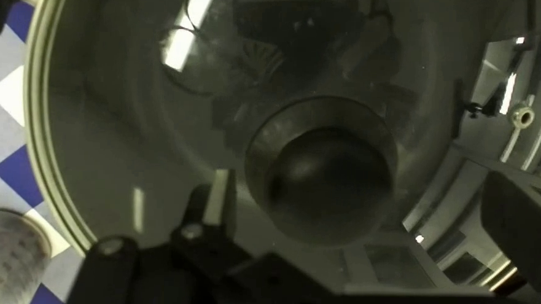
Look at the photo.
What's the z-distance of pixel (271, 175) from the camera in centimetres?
approx. 16.3 cm
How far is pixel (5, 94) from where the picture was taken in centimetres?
approx. 30.8 cm
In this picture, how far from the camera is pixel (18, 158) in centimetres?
approx. 32.9 cm
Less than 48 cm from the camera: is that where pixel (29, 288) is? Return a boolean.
true
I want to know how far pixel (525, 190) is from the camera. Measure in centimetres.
approx. 14.0 cm
